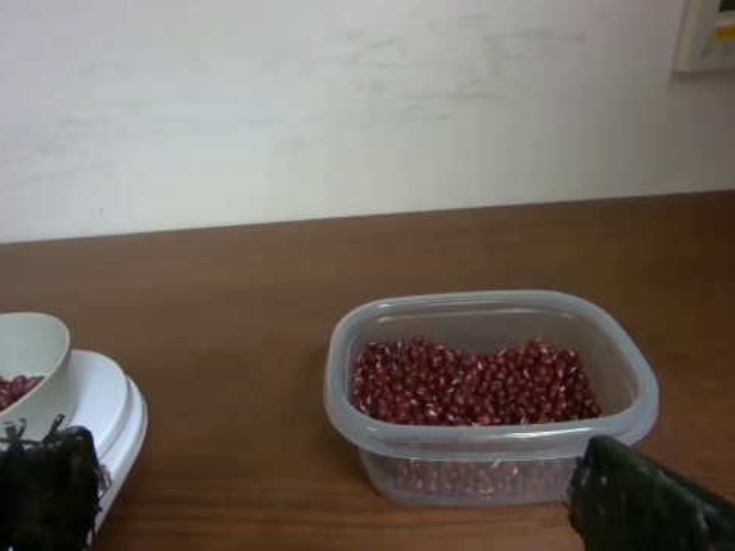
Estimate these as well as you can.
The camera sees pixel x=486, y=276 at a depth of 0.479 m.
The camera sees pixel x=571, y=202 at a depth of 0.612 m.
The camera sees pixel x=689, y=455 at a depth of 0.291 m.
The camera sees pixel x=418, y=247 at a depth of 0.540 m.
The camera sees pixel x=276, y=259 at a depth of 0.538 m.
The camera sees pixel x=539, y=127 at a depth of 0.574 m.
